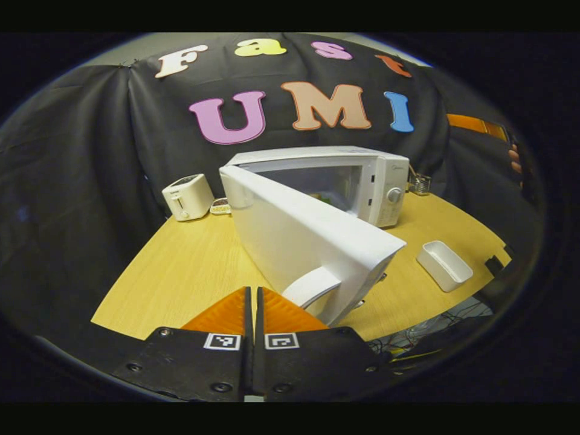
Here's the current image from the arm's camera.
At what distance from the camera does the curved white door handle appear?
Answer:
13.4 cm
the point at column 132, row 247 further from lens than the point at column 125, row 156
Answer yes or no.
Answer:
yes
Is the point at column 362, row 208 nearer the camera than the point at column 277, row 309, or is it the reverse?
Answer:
the point at column 277, row 309
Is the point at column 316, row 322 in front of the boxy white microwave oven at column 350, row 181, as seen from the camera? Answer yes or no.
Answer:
yes
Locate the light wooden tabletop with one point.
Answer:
column 193, row 266
